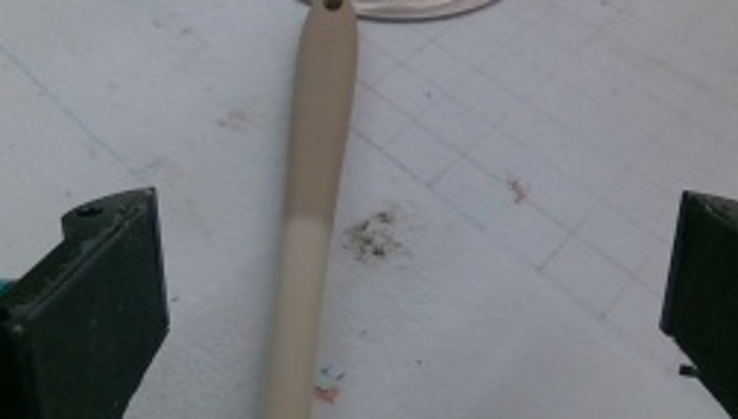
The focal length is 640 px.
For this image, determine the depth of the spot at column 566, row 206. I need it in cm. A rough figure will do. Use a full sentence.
The distance from the camera to the spot at column 566, row 206 is 23 centimetres.
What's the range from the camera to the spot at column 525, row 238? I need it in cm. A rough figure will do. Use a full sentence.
The range from the camera to the spot at column 525, row 238 is 22 centimetres.
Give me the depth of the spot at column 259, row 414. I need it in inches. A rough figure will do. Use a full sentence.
Along the camera's viewing axis, the spot at column 259, row 414 is 7 inches out.
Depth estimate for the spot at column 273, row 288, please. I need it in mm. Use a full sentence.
The camera is separated from the spot at column 273, row 288 by 202 millimetres.
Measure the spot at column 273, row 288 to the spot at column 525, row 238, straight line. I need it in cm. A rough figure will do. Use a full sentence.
Measured point to point, the spot at column 273, row 288 and the spot at column 525, row 238 are 9 centimetres apart.
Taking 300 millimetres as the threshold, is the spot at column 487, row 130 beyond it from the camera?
no
